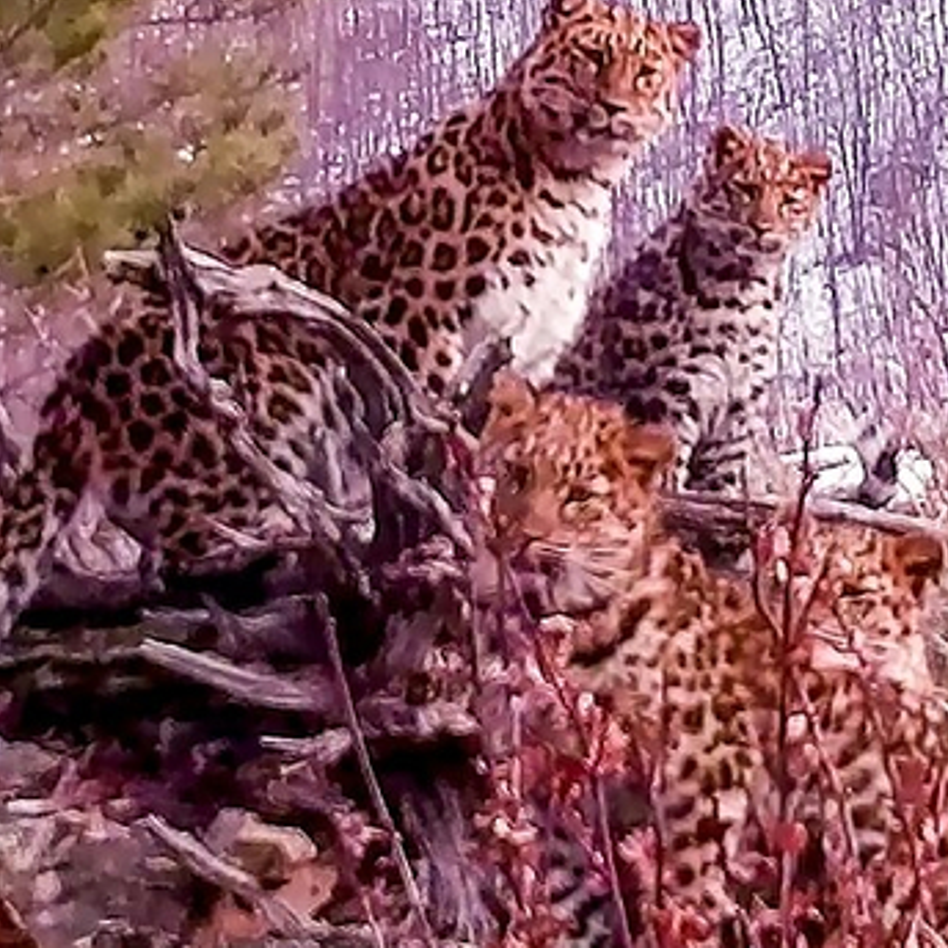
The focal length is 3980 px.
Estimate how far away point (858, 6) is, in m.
4.82
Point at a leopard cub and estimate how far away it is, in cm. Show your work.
Position in the image: (704, 307)
Edge pixels: (679, 480), (764, 136)
Size in the image = √((764 - 679)² + (480 - 136)²) = 354 px
Physical size ≈ 41.4 cm
Distance = focal length × physical size / size in the image = 3980 × 41.4 / 354 = 465.5 cm
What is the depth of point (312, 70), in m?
4.91
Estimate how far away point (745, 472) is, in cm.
464.6
